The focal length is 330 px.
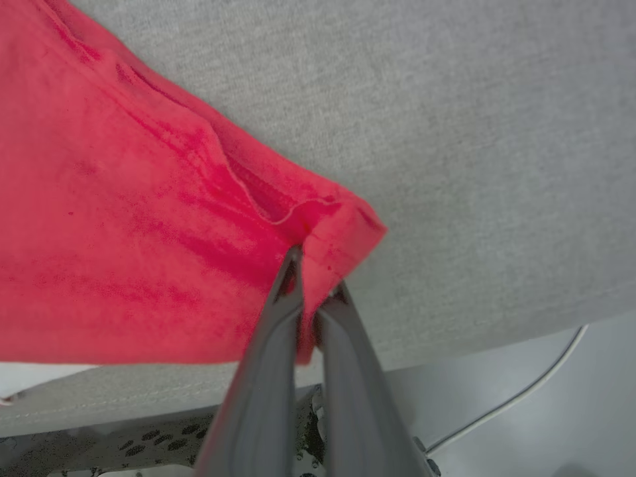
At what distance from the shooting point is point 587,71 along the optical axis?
0.125 metres

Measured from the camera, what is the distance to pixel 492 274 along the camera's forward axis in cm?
13.3

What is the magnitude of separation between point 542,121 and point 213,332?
0.158 meters

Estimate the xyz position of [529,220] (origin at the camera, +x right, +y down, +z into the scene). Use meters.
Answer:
(0.084, -0.007, 0.130)

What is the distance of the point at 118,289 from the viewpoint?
5.57 inches

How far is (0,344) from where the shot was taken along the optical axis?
145mm

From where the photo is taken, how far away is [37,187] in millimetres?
141

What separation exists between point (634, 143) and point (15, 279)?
277 mm

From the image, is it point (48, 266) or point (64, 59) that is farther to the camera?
point (48, 266)

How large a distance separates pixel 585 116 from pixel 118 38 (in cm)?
19.7

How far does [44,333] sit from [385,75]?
0.192 m

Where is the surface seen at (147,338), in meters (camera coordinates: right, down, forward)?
(-0.075, 0.044, 0.139)

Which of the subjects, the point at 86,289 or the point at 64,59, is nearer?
the point at 64,59

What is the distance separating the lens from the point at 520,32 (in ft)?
0.404

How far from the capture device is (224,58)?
0.436 feet

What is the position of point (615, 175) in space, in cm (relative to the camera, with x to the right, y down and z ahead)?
(11.7, -2.5, 12.7)

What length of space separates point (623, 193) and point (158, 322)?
7.81 inches

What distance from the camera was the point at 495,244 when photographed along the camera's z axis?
0.132 metres

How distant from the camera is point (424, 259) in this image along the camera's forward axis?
135 mm

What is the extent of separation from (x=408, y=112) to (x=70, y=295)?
170mm

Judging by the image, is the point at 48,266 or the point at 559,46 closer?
the point at 559,46
